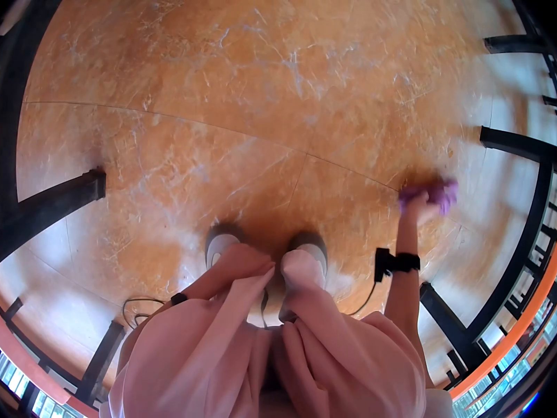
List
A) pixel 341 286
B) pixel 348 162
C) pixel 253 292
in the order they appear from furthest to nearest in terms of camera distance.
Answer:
1. pixel 341 286
2. pixel 348 162
3. pixel 253 292

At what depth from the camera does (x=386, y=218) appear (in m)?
0.481

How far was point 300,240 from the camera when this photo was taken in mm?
469

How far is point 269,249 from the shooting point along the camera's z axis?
465 mm

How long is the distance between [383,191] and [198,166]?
0.405 meters

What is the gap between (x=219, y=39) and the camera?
313mm

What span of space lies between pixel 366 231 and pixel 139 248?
0.561 meters

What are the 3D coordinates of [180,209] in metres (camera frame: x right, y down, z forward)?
(-0.208, 0.000, 0.422)

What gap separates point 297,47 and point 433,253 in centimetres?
69.6

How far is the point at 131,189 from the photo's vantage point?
39.3cm

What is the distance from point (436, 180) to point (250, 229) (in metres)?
0.506

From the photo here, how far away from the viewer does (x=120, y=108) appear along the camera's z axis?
33.2cm

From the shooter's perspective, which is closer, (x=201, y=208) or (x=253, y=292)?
(x=253, y=292)

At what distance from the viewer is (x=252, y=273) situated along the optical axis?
1.211 feet

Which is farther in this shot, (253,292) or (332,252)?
(332,252)

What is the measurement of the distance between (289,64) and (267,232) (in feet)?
1.139

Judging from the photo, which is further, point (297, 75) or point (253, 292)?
point (297, 75)

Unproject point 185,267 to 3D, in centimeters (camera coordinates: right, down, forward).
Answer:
(-22.4, 14.1, 47.0)

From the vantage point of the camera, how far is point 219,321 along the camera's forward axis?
20.2 cm

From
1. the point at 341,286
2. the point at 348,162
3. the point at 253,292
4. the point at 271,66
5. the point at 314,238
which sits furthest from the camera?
the point at 341,286

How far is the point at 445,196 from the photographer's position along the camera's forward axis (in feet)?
1.339

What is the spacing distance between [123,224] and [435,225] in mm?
854

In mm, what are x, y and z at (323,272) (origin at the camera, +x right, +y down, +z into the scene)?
(101, 141, 454)
